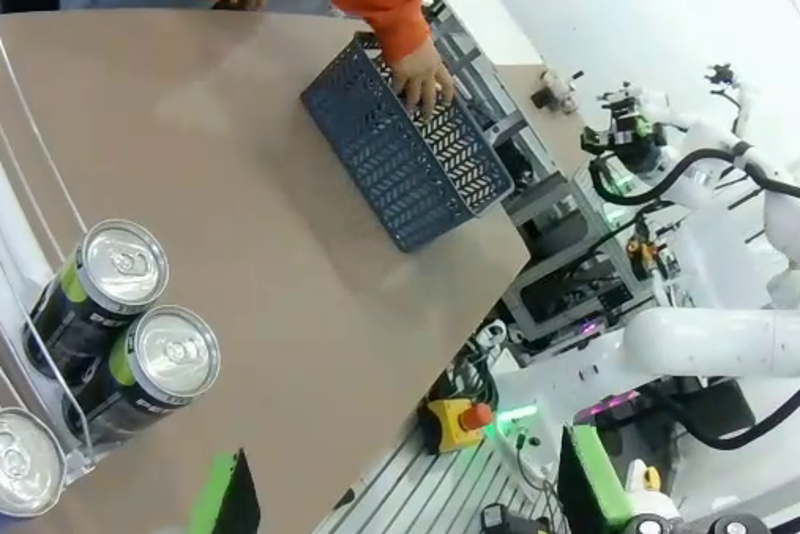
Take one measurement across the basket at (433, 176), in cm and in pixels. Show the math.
True span ≈ 28.7 cm
Edge pixels: (345, 48), (461, 223)
Apparent span = √((461 - 345)² + (223 - 48)²) = 210 px
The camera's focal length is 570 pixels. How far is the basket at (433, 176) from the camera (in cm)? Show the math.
Distance from the camera = focal length × true span / apparent span = 570 × 28.7 / 210 = 77.9 cm
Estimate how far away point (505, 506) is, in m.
0.96
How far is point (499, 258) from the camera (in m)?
1.06
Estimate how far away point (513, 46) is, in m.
2.75
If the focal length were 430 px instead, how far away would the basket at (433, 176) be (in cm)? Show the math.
Distance from the camera = focal length × true span / apparent span = 430 × 28.7 / 210 = 58.8 cm
